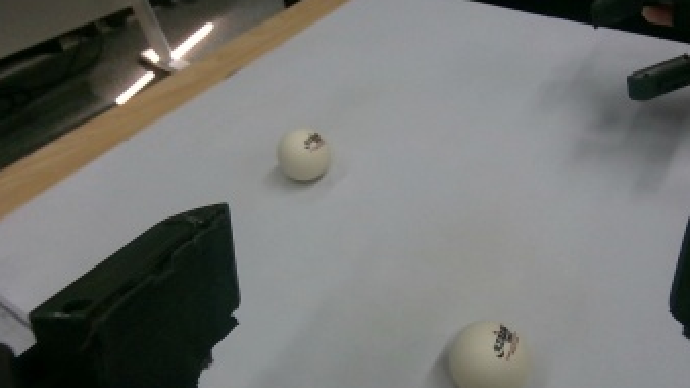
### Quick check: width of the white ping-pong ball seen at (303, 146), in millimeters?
37mm

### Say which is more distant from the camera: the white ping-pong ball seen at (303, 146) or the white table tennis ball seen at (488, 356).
the white ping-pong ball

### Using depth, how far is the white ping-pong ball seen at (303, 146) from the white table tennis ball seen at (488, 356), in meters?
0.202m

